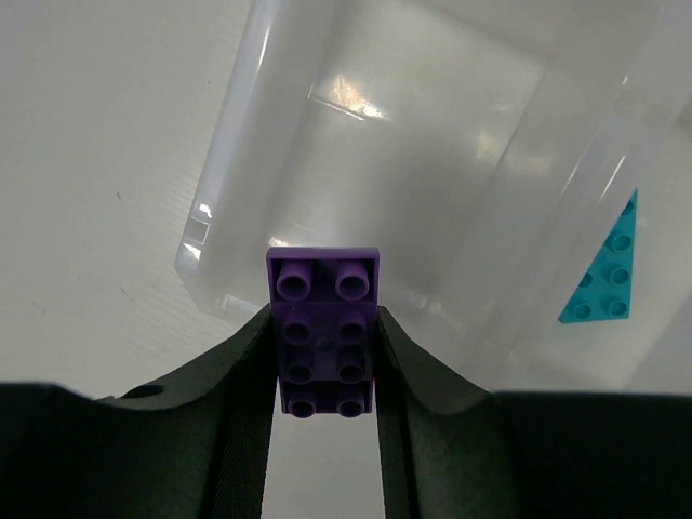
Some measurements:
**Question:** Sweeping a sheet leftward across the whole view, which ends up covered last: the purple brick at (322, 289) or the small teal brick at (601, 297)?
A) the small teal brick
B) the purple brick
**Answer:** B) the purple brick

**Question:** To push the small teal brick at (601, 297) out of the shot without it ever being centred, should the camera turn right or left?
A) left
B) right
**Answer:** A) left

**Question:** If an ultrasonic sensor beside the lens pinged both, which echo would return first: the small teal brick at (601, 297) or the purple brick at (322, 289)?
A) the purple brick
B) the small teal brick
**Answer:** A) the purple brick

